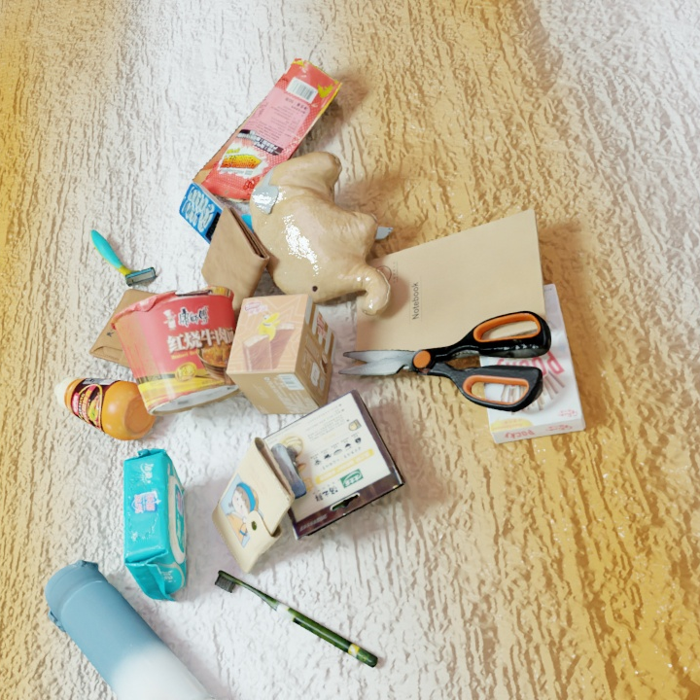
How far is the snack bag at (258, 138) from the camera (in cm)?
116.2
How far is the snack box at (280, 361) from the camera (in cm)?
94.2
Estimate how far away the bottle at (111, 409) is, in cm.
103.1
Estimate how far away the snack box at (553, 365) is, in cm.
87.3
